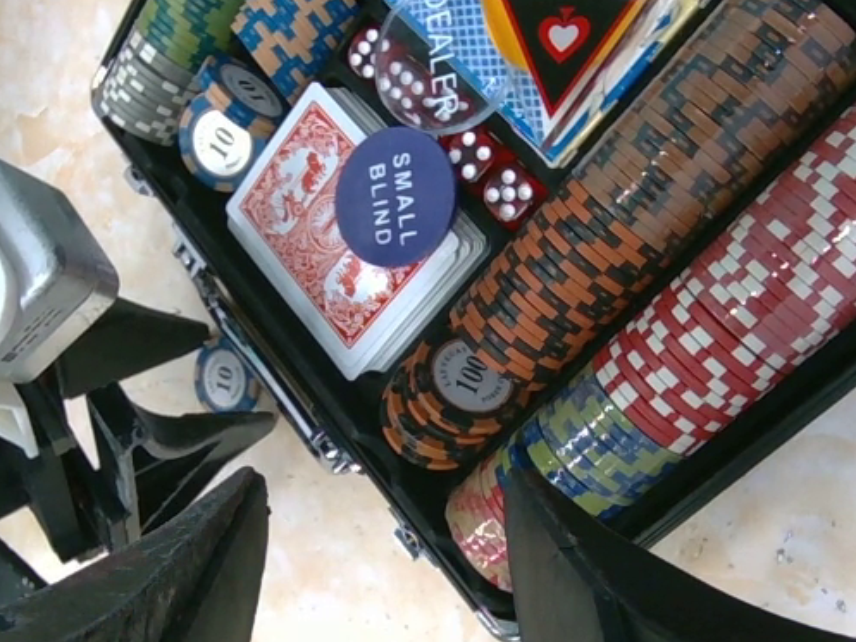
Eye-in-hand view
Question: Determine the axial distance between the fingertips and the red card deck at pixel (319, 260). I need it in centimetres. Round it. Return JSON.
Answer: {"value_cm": 13}

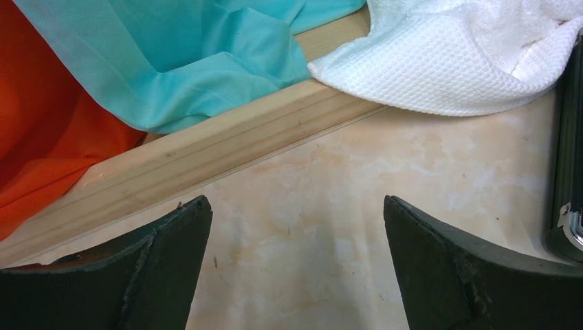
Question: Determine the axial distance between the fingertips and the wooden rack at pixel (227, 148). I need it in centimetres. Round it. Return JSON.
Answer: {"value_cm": 7}

